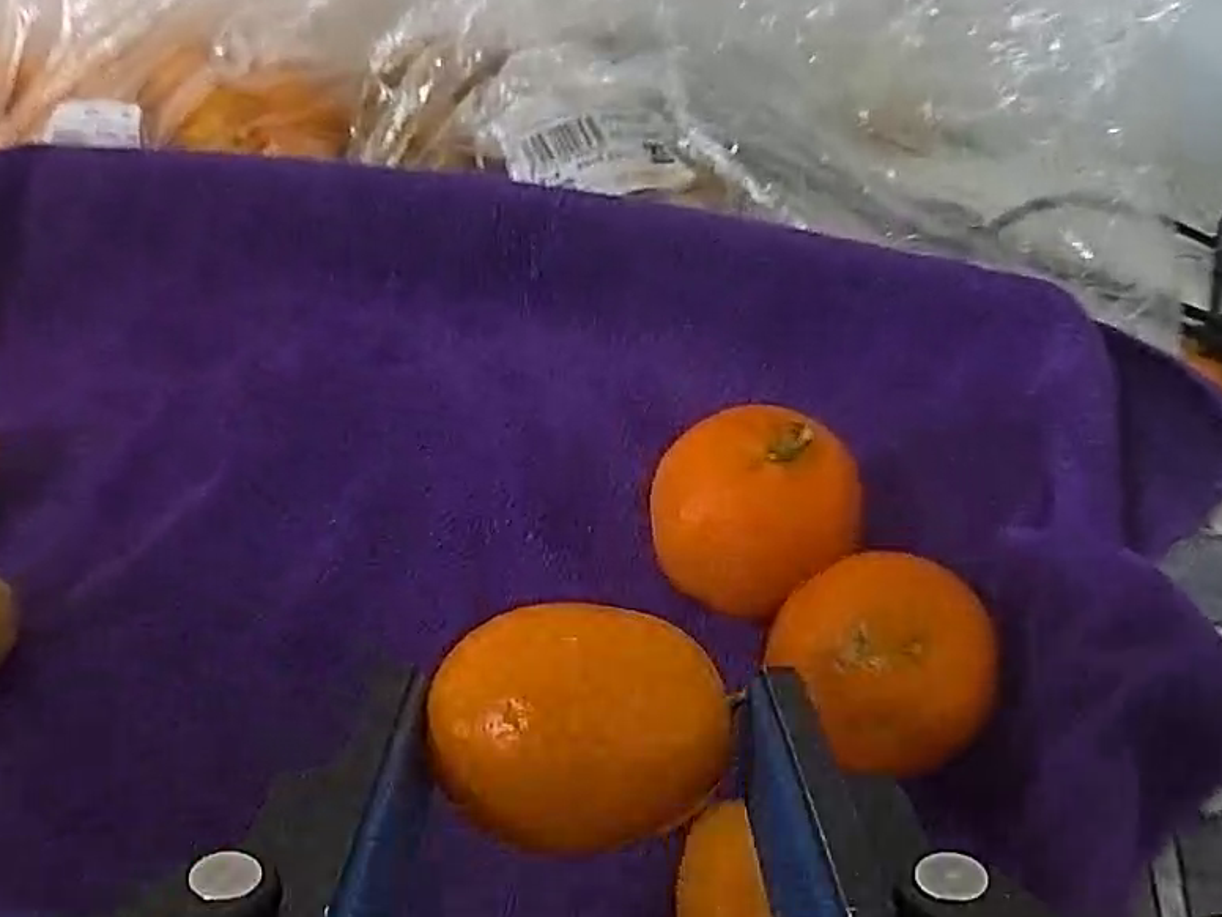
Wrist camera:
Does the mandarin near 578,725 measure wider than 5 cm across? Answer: no
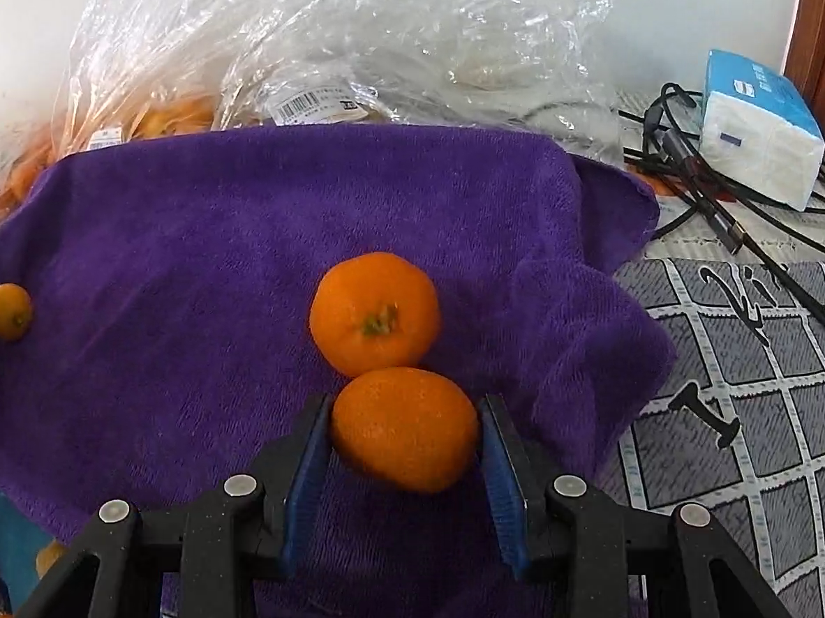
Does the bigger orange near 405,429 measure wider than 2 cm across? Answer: yes
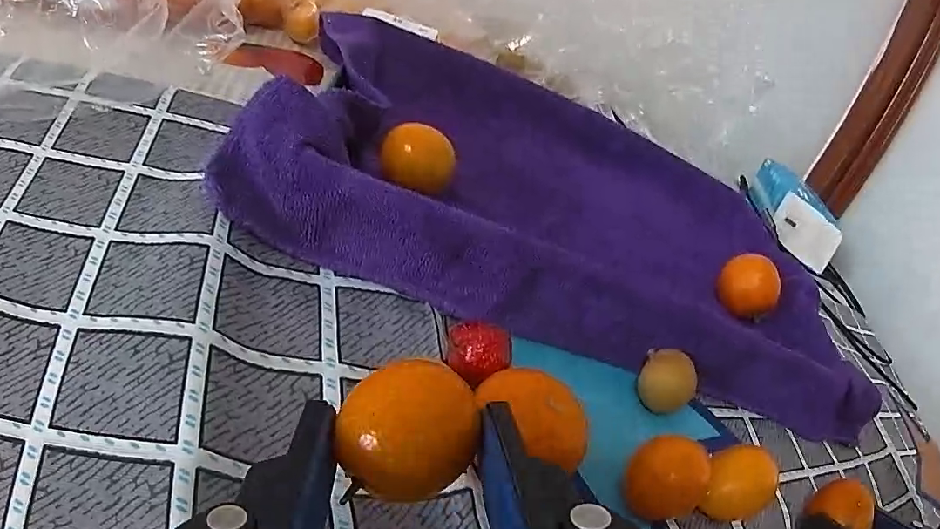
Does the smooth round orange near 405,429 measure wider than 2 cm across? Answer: yes
